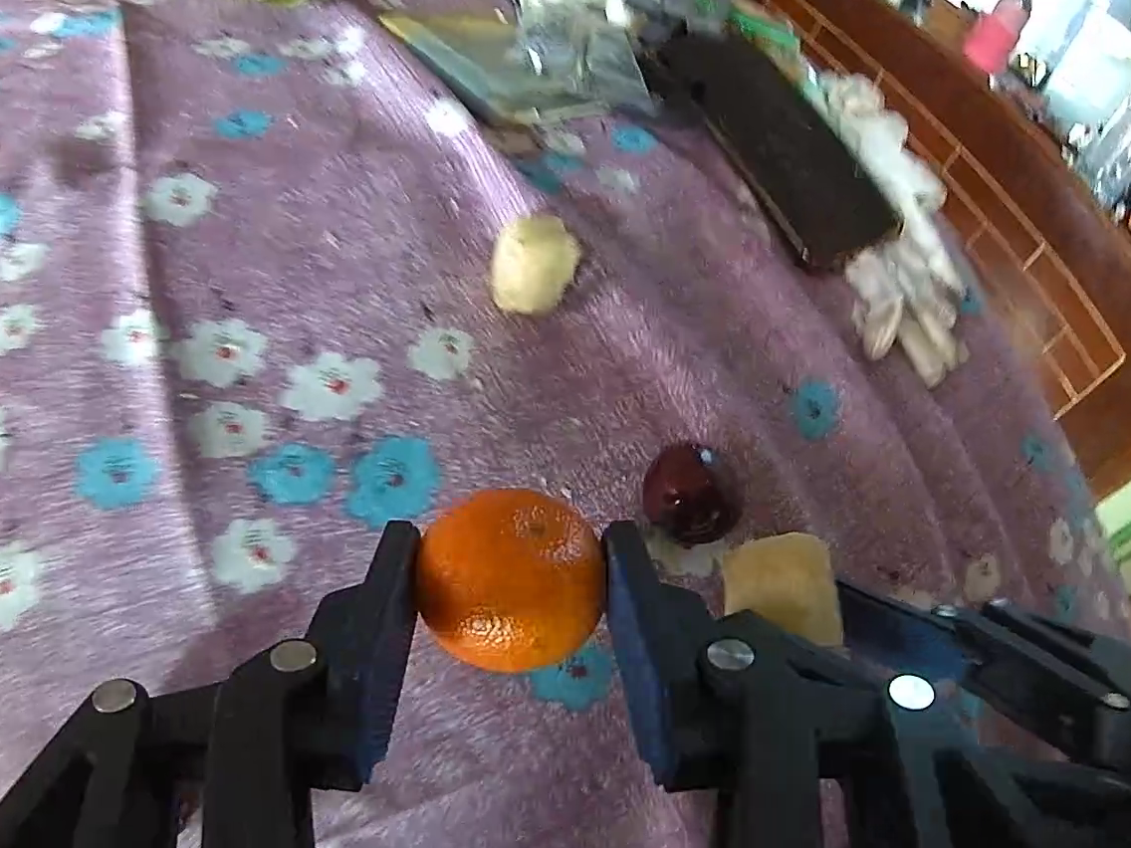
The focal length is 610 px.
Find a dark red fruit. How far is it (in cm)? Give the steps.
Position in the image: (690, 489)
Endpoints: (673, 445), (705, 543)
Apparent size = √((705 - 673)² + (543 - 445)²) = 103 px
Real size ≈ 2.7 cm
Distance = focal length × real size / apparent size = 610 × 2.7 / 103 = 16.0 cm
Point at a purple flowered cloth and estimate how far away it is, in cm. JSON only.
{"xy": [104, 305], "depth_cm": 14.9}
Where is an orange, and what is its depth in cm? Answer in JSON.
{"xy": [513, 564], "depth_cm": 10.4}
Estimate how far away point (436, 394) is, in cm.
16.7
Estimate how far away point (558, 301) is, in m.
0.199
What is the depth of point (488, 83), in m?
0.254
